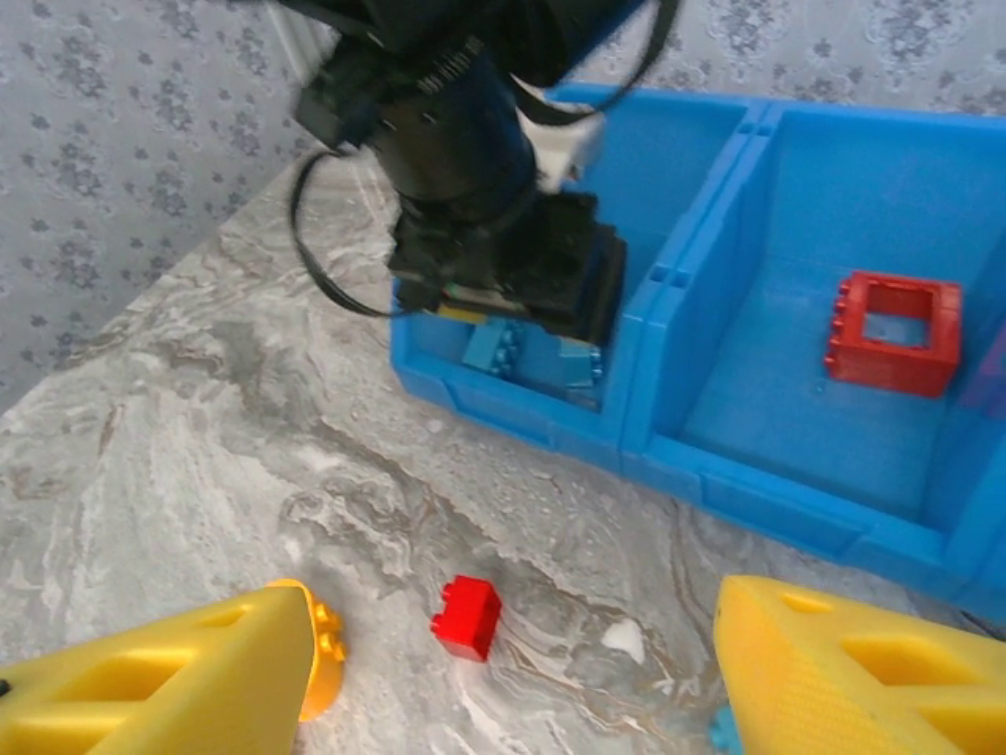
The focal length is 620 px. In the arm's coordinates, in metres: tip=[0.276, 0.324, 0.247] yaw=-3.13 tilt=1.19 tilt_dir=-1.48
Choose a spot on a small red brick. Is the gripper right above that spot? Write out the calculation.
Small red brick: at (467, 614)
Where the gripper would land: below the picture
Error right in the picture ≈ -0.060 m
Error up in the picture ≈ 0.079 m
Picture right, in the arm's axes = (cos(yaw), sin(yaw)) = (cos(-3.13), sin(-3.13)) = (-1.000, -0.012)
Picture up, in the arm's axes = (-sin(yaw), cos(yaw)) = (0.012, -1.000)
Move = error right · picture right + error up · picture up = -0.060 · (-1.000, -0.012) + 0.079 · (0.012, -1.000) = (0.061, -0.078) m
Goal = tip + move = (0.276, 0.324) + (0.061, -0.078) = (0.337, 0.246) m
Distance to move = √(0.061² + (-0.078)²) = 0.099 m
Lined up (within 0.02 m)? 0.099 ≥ 0.02, so no
